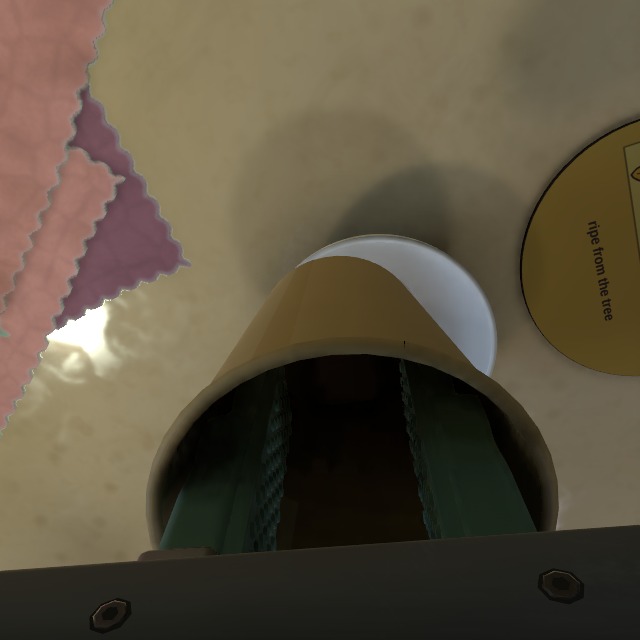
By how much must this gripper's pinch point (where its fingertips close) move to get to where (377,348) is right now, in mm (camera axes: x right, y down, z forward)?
(3, -12, -66)

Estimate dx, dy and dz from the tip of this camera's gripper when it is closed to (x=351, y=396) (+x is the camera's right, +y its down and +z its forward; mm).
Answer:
(3, 6, 20)

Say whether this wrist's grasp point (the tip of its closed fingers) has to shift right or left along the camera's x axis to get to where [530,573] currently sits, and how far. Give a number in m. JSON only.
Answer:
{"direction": "right", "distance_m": 0.017}

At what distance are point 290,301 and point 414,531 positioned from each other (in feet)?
0.213

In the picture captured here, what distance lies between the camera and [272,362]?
0.098m

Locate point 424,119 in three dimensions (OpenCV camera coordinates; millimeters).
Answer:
(57, -109, 327)

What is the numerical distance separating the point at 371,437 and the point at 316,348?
95mm

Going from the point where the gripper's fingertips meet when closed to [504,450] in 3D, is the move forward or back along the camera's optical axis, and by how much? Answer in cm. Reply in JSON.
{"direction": "back", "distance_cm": 3.6}

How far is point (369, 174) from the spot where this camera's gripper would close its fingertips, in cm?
20.4

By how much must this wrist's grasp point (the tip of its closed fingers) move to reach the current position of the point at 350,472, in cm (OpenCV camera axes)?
(0.2, 2.7, 1.1)

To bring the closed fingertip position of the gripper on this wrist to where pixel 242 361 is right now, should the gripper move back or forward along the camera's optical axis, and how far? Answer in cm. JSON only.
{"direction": "back", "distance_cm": 5.3}

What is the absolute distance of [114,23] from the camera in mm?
314

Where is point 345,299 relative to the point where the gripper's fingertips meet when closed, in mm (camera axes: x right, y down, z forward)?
(-1, -21, -33)

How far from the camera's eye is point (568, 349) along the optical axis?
37.2cm

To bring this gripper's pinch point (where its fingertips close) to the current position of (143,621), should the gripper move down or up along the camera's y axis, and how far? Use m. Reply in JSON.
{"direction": "down", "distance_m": 0.017}

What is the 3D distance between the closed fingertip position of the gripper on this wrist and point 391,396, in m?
0.037

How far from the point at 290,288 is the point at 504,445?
0.065 meters

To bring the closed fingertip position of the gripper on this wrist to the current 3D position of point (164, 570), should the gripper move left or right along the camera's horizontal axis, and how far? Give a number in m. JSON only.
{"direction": "left", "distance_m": 0.026}

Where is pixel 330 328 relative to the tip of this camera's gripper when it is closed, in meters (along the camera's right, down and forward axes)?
(-0.005, -0.015, -0.053)

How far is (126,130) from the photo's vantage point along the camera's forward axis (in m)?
0.335
